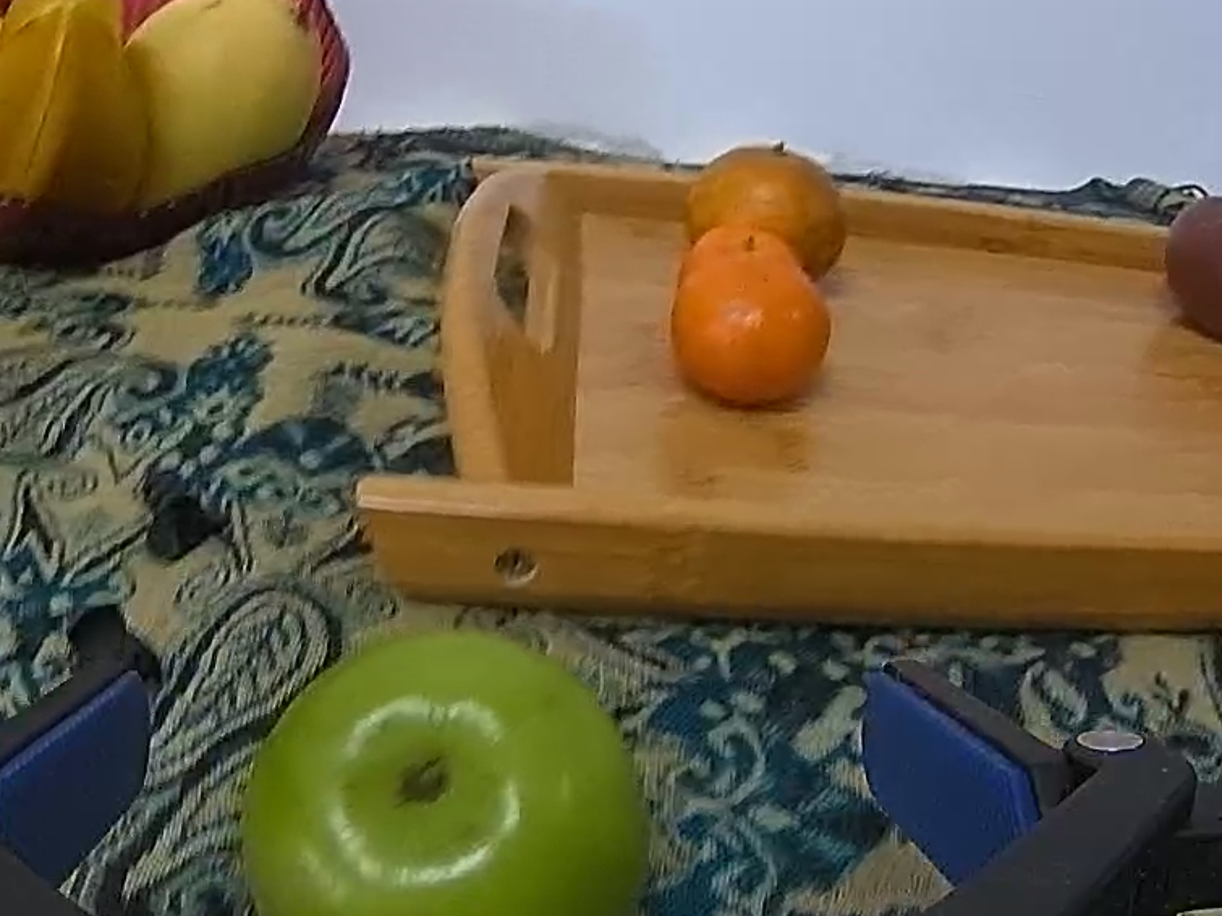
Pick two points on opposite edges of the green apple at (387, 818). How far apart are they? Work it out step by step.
Actual span ≈ 5.4 cm
Edges: (241, 818), (648, 818)
Span in the image = 648 − 241 = 407 px
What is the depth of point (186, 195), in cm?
42.8
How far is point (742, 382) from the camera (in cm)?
30.4
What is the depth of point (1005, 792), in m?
0.101
